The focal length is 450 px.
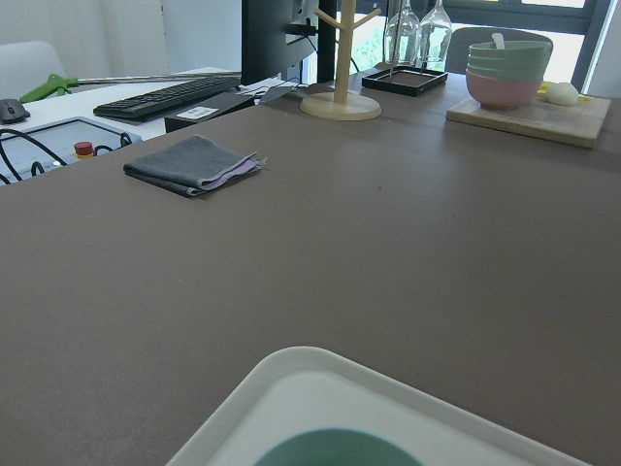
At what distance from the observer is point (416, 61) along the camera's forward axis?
1.081 m

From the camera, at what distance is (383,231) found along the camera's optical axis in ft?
1.482

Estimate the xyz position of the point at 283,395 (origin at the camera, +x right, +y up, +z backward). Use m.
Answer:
(-0.016, -0.097, -0.274)

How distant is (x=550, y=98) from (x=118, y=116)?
0.933 m

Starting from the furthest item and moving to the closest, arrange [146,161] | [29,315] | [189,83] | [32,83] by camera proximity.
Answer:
[32,83]
[189,83]
[146,161]
[29,315]

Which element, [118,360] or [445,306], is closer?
[118,360]

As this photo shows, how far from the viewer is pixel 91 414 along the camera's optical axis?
0.847 ft

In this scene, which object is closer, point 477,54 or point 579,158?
point 579,158

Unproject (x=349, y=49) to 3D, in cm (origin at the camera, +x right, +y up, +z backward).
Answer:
(6.7, 32.2, -78.0)

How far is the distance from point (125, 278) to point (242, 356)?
0.437 ft

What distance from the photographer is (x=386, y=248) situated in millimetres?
425

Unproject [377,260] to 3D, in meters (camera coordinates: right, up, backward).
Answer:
(0.060, -0.022, -0.406)

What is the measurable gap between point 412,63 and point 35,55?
146.8 centimetres

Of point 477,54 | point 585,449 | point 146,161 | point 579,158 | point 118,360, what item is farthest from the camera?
point 477,54

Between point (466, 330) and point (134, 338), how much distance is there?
0.236 metres

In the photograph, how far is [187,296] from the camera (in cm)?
35.2

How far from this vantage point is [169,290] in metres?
0.357

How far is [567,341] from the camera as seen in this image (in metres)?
0.325

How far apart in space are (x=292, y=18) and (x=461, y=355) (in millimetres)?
870

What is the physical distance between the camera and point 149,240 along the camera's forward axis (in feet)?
1.377

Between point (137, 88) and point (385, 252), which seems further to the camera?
point (137, 88)

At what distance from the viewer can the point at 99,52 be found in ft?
7.404

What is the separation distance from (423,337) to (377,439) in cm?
9.6
